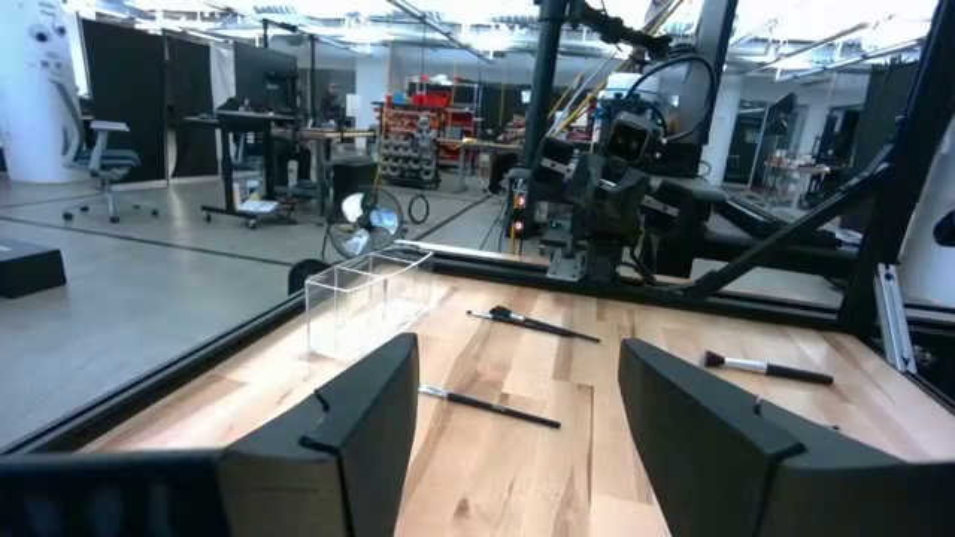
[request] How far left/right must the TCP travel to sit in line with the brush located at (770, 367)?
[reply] Should be 23.8 centimetres right.
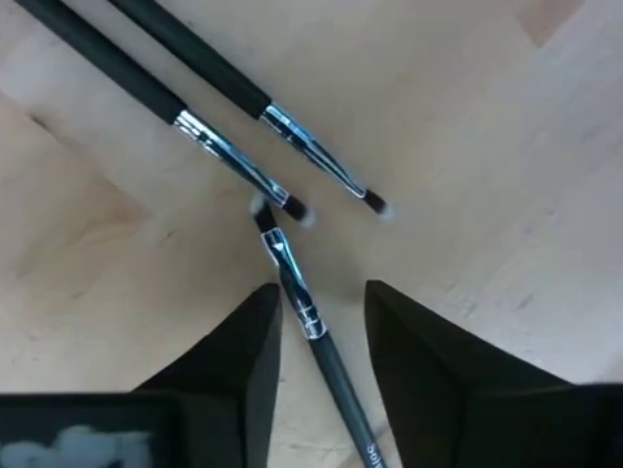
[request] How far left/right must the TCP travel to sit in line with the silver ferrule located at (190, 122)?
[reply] Should be 3.1 centimetres left.
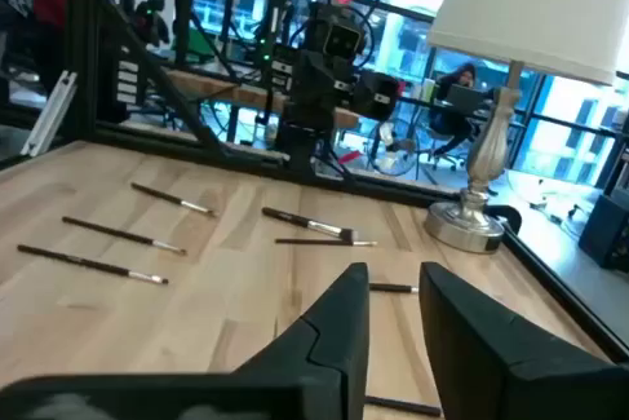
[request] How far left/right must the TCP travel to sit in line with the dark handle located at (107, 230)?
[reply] Should be 28.5 centimetres left.
